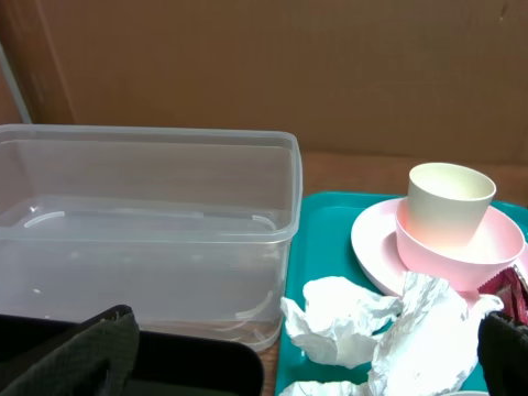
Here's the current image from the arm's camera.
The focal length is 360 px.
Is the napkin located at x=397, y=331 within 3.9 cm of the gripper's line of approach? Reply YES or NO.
NO.
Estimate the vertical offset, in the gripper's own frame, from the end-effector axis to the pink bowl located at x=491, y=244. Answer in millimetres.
The TCP, moving up or down in the gripper frame to center on the pink bowl located at x=491, y=244, needs to go 123 mm down.
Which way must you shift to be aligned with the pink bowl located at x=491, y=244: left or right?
The pink bowl located at x=491, y=244 lies to the gripper's right.
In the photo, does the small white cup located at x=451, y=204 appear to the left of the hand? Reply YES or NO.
NO.
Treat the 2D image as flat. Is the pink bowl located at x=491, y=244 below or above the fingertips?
In the 2D image, the pink bowl located at x=491, y=244 is above the fingertips.
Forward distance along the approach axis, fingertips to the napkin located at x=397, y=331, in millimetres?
Looking down the gripper's axis, the fingertips are behind the napkin located at x=397, y=331 by 77 mm.
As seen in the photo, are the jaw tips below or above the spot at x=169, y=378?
The jaw tips appear above the spot at x=169, y=378 in the photo.
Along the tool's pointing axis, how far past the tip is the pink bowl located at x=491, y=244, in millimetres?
The approach-axis offset between the TCP and the pink bowl located at x=491, y=244 is 226 mm.
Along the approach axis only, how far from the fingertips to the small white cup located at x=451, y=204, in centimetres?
The forward offset of the small white cup located at x=451, y=204 from the gripper's fingertips along the approach axis is 19.9 cm.
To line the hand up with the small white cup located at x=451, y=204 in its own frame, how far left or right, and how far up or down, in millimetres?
Aligning the claw with the small white cup located at x=451, y=204 in the gripper frame takes 119 mm to the right and 64 mm down.
